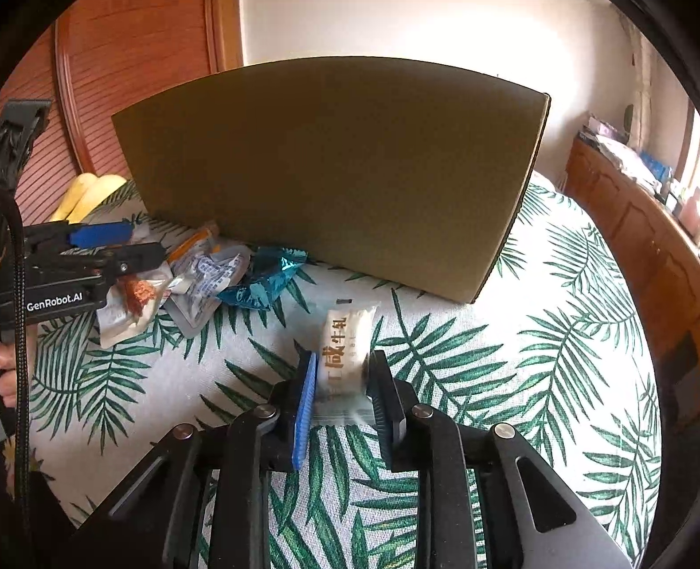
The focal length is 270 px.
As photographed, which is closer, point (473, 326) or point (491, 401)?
point (491, 401)

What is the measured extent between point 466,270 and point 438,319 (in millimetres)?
32

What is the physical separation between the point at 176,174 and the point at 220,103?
0.269ft

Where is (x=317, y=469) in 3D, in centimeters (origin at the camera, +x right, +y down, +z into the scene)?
(-1.3, 7.6, 9.4)

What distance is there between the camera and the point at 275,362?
0.419ft

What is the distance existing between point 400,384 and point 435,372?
0.130 feet

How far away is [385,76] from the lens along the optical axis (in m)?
0.078

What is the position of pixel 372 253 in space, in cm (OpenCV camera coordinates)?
(1.3, -1.7, 15.1)

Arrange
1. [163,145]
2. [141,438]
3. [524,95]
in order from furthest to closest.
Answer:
[163,145], [141,438], [524,95]

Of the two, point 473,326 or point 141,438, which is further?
point 473,326

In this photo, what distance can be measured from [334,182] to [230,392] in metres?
0.112

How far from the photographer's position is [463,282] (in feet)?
0.459

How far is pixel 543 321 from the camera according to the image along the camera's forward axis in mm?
143

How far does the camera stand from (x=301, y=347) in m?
0.134

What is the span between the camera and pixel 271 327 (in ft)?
0.464

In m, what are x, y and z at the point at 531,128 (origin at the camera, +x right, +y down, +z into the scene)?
(0.067, -0.057, 0.071)

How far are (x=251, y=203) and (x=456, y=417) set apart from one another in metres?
0.163

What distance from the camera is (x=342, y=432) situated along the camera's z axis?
105mm

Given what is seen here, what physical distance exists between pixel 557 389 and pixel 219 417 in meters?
0.177

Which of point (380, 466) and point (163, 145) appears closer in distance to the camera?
point (380, 466)

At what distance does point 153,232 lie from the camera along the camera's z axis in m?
0.204

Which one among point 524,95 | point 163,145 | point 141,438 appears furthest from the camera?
point 163,145

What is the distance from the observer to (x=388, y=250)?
0.475ft
